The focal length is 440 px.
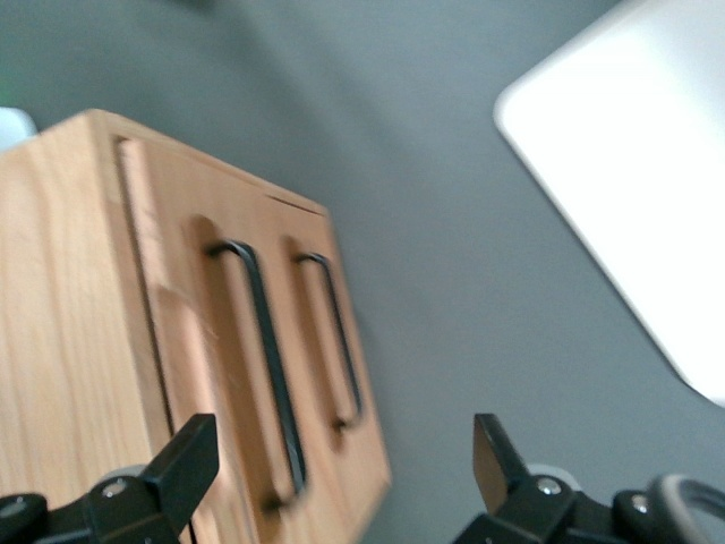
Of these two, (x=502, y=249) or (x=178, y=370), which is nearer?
(x=178, y=370)

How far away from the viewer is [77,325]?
0.233 metres

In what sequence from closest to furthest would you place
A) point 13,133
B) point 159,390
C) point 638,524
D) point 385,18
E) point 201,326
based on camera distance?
point 638,524 → point 159,390 → point 201,326 → point 385,18 → point 13,133

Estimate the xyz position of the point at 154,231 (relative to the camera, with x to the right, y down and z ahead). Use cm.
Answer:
(-11.7, -2.2, 23.9)

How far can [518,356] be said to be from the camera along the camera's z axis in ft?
1.580

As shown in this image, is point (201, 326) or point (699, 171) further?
point (699, 171)

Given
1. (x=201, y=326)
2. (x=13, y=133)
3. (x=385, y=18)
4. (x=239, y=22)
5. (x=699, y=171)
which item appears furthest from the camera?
(x=13, y=133)

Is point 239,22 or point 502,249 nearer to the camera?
point 502,249

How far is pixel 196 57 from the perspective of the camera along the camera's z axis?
23.99 inches

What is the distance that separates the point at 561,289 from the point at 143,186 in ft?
1.342

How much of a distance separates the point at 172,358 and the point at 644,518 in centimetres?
21.8

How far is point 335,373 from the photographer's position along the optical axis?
0.427 meters

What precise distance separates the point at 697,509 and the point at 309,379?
29.5 centimetres

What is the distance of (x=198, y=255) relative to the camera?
267mm

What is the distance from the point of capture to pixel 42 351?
24.2 centimetres

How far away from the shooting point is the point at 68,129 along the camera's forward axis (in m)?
0.238

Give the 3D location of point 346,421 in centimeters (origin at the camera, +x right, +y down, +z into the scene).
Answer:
(-2.1, 14.2, 41.7)

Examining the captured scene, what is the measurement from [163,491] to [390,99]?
502 millimetres

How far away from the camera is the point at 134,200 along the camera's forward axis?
0.241 m

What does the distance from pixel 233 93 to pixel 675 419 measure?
649 mm

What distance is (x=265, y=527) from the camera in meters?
0.254

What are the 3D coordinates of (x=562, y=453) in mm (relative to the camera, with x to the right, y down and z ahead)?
(210, 196, 468)

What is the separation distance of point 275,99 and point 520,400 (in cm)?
47.8
